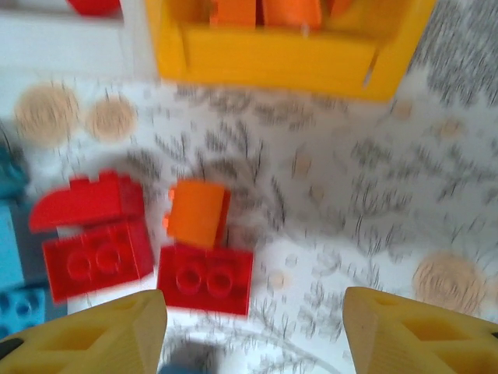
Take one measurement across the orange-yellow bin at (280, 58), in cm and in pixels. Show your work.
Real size ≈ 11.9 cm
Edges: (155, 50), (414, 50)
Size in pixels = 414 − 155 = 259 px
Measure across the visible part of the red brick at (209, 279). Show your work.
Real size ≈ 4.8 cm
Edges: (158, 274), (250, 284)
Size in pixels = √((250 − 158)² + (284 − 274)²) = 93 px
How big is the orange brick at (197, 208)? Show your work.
Real size ≈ 3.2 cm
Edges: (191, 245), (202, 180)
Size in pixels = √((202 − 191)² + (245 − 180)²) = 66 px
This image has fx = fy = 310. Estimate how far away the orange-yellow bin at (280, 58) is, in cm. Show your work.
Depth = focal length × real size / size in pixels = 310 × 11.9 / 259 = 14.2 cm
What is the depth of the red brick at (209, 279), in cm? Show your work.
Depth = focal length × real size / size in pixels = 310 × 4.8 / 93 = 16.0 cm
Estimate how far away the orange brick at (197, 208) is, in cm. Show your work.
Depth = focal length × real size / size in pixels = 310 × 3.2 / 66 = 15.0 cm
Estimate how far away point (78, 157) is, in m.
0.185
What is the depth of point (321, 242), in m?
0.175
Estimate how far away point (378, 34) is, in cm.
15.3
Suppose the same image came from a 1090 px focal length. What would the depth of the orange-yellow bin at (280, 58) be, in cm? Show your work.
Depth = focal length × real size / size in pixels = 1090 × 11.9 / 259 = 50.1 cm
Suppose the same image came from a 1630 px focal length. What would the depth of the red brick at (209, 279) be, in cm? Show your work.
Depth = focal length × real size / size in pixels = 1630 × 4.8 / 93 = 84.1 cm
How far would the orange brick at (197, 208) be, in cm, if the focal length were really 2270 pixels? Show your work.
Depth = focal length × real size / size in pixels = 2270 × 3.2 / 66 = 110.1 cm
